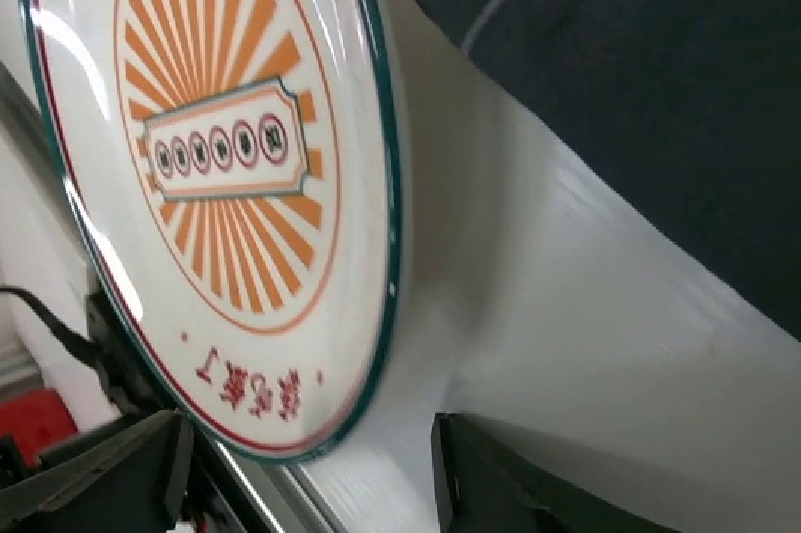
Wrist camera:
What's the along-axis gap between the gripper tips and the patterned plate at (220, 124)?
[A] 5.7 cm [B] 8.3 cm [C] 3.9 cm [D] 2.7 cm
[B]
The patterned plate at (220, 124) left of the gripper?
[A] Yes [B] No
[A]
